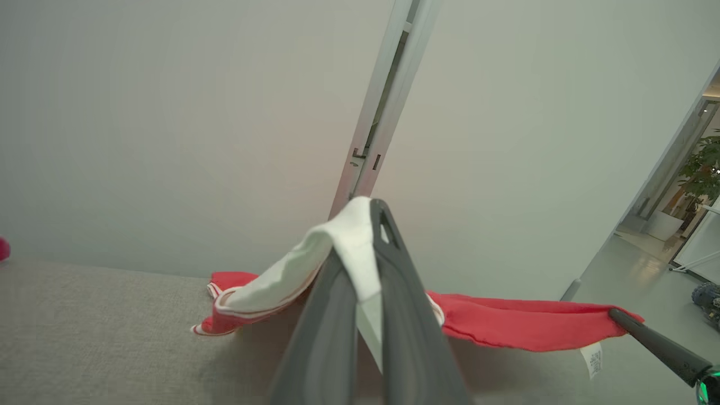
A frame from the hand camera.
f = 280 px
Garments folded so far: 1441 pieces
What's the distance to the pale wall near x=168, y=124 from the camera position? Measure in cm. Approximately 45.2 cm
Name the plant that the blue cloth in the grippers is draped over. The cloth is red and white, and it isn't draped over a plant.
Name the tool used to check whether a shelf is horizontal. A spirit level
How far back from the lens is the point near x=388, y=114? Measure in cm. Approximately 55.3 cm
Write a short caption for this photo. Grippers holding a red and white garment
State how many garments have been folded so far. So far, 1441 pieces have been folded.
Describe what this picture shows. Dark gripper jaws hold up a red and white piece of fabric above a grey surface, with pale panels behind it and a second dark tool tip touching the fabric at the right.
